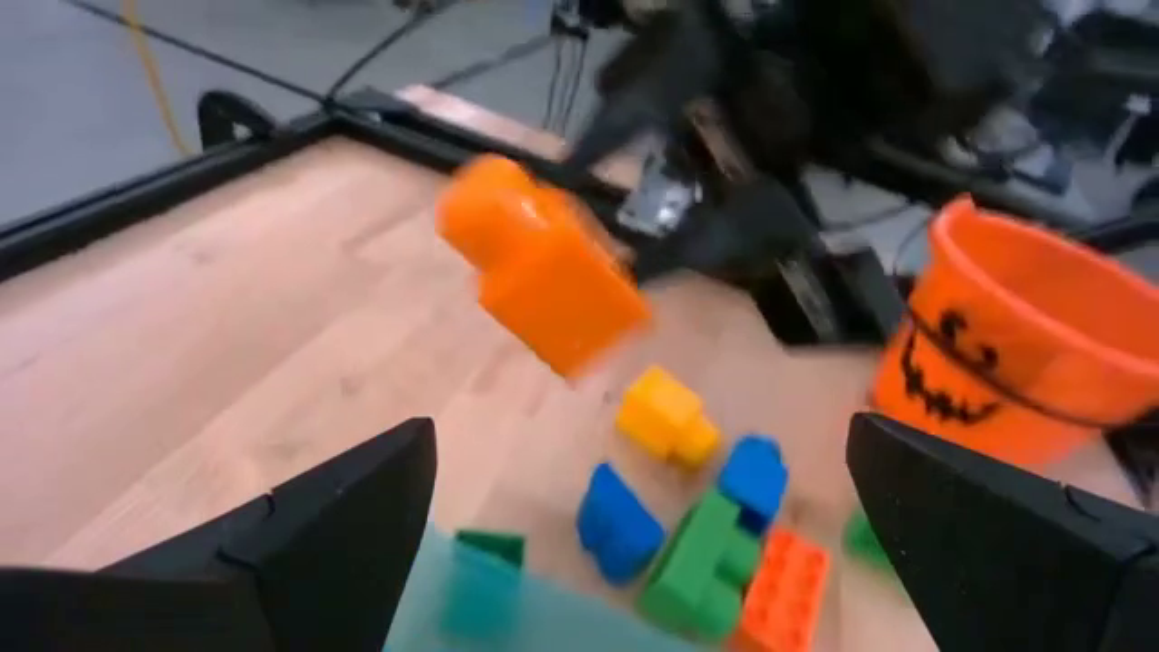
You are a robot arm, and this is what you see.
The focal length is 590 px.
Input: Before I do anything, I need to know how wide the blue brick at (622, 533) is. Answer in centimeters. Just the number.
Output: 4.1
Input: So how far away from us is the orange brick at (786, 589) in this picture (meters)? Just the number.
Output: 0.273
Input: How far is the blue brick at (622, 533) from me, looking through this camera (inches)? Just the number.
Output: 10.4
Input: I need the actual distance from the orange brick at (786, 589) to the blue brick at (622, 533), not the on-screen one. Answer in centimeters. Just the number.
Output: 8.4
